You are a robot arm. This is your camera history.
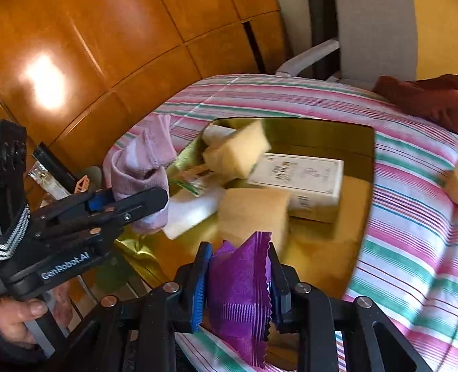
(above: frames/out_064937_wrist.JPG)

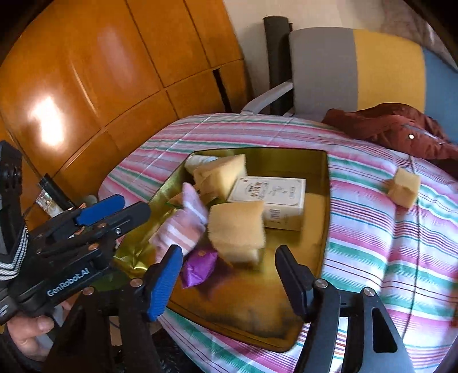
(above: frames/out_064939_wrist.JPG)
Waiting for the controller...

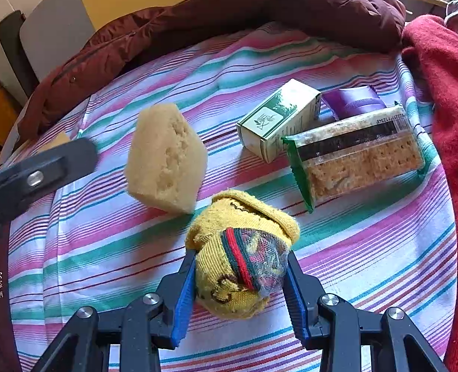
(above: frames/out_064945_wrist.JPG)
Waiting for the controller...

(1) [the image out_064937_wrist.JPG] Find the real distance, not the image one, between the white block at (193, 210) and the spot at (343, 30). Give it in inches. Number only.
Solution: 37.1
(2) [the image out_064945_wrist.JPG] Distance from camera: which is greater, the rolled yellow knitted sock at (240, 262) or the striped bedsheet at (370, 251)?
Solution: striped bedsheet
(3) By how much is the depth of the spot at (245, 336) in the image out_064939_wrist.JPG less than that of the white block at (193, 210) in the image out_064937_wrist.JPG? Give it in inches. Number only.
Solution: 2.9
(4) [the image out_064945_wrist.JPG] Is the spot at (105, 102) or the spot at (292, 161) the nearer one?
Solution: spot at (292, 161)
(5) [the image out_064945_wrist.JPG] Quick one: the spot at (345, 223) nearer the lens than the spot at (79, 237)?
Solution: Yes.
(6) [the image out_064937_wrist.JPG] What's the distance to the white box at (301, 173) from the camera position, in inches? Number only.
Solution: 7.4
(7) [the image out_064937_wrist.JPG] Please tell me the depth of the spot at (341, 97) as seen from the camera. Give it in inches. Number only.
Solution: 13.6
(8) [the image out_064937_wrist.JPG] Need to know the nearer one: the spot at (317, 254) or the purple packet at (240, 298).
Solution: purple packet at (240, 298)
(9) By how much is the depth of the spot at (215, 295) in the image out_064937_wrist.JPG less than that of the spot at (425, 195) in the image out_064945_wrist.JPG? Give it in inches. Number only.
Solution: 1.8
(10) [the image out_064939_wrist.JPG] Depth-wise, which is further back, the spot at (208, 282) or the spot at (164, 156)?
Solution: spot at (164, 156)
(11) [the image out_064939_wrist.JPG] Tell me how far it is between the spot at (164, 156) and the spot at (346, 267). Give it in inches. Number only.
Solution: 19.5
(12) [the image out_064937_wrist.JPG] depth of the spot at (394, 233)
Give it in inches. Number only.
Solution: 6.4
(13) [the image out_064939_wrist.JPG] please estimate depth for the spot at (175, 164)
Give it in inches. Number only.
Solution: 16.7
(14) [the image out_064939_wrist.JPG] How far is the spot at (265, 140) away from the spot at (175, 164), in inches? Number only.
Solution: 9.0
